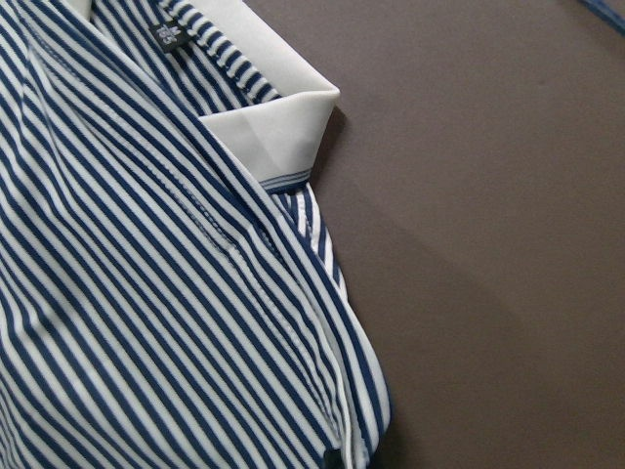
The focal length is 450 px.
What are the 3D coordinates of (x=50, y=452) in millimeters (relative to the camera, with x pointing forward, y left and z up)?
(185, 109, -91)

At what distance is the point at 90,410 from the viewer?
7.26 inches

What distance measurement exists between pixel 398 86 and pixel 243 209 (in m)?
0.088

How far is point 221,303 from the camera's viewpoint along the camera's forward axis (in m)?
0.195

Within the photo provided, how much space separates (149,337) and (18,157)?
10.3 cm

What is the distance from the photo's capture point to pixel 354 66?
0.205 metres

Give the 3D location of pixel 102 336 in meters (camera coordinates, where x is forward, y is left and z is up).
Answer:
(0.195, 0.091, -0.045)

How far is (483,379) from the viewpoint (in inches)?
7.03

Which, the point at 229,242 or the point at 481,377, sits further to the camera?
the point at 229,242

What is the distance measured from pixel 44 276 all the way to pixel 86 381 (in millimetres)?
51

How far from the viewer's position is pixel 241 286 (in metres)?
0.196

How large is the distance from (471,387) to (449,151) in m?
0.098

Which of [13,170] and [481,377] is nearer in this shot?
[481,377]

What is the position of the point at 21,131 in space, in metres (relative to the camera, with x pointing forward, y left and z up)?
(0.205, 0.133, 0.046)

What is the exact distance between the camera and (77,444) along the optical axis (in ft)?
0.606

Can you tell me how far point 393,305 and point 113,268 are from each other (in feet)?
0.404

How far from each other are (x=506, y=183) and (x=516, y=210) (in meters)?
0.012

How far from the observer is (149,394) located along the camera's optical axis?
189mm

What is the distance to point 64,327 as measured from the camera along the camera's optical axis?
195mm

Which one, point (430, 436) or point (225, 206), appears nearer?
point (430, 436)

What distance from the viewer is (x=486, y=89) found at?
0.654ft
